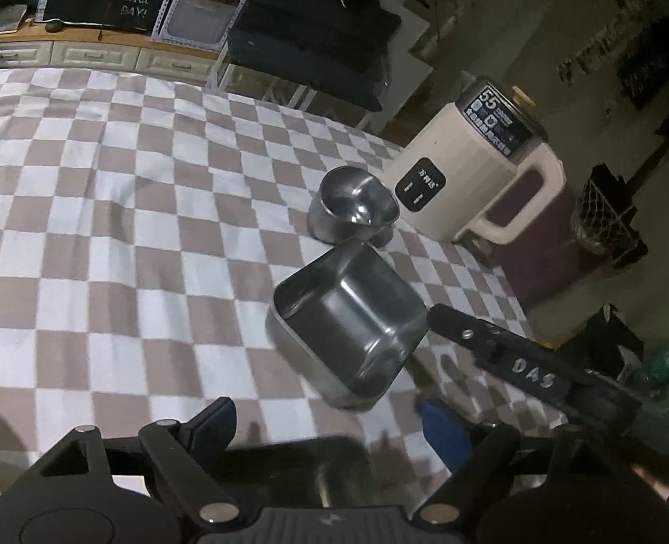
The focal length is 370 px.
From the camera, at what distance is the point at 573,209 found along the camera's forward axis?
1595 mm

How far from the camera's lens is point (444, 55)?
2107 millimetres

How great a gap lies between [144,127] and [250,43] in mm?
1516

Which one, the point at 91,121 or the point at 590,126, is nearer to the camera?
the point at 91,121

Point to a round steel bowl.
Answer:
(353, 210)

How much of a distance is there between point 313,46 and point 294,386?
6.363 feet

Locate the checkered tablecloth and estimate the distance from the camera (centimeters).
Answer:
(106,252), 24.7 centimeters

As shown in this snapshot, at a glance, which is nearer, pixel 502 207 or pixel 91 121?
pixel 91 121

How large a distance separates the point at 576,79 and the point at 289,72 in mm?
1493

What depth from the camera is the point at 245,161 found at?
1.292 ft

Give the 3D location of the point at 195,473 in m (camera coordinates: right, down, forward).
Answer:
(-0.030, 0.042, 0.068)

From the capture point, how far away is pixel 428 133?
17.92 inches

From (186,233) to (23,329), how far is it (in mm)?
157

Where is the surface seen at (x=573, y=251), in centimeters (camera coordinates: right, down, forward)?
(129.8, -14.9, 173.6)

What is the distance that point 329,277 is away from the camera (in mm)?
340

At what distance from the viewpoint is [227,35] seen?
151.0cm

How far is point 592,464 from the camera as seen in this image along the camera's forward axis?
66 mm

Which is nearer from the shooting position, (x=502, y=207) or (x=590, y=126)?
(x=502, y=207)

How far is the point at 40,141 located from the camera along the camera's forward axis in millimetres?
264
